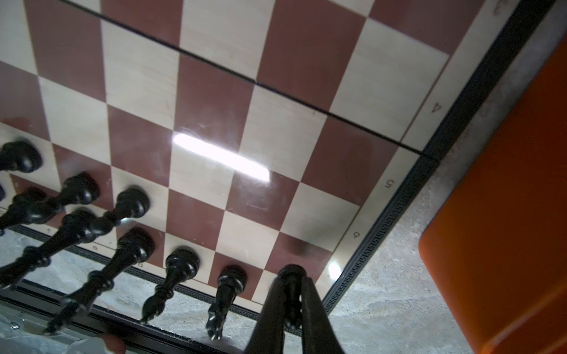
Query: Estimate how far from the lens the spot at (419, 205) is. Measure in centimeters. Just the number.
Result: 11.0
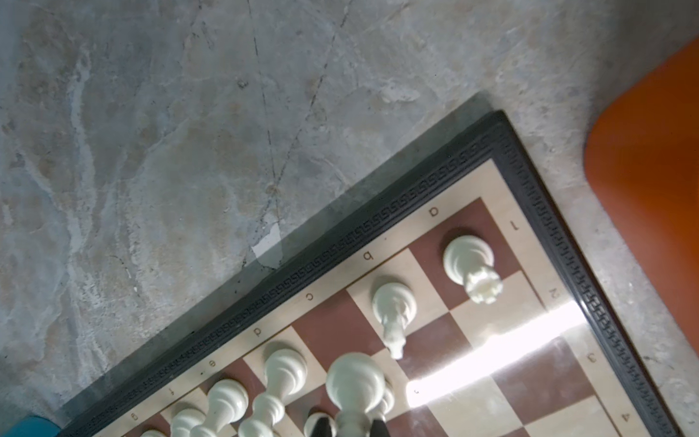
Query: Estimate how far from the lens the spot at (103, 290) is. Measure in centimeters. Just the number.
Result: 17.1
